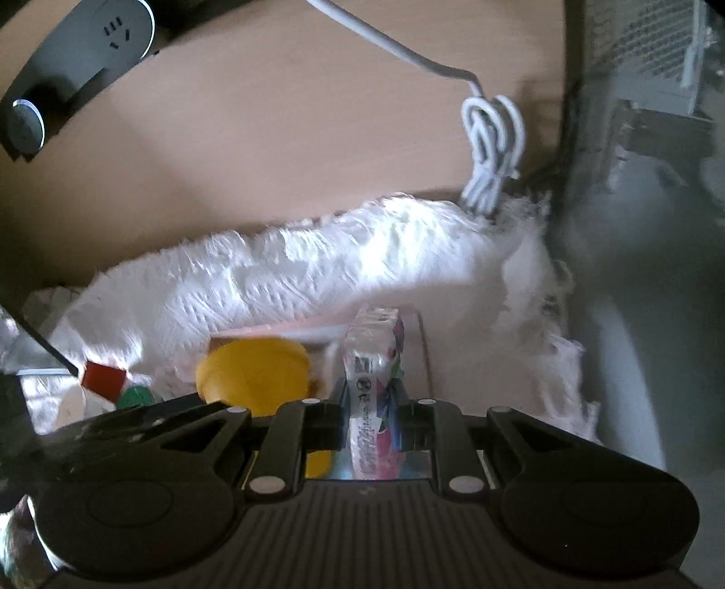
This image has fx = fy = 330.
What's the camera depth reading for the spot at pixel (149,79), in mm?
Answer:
190
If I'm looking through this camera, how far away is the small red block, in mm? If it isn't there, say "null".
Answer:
299
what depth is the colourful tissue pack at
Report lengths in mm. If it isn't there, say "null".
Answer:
108
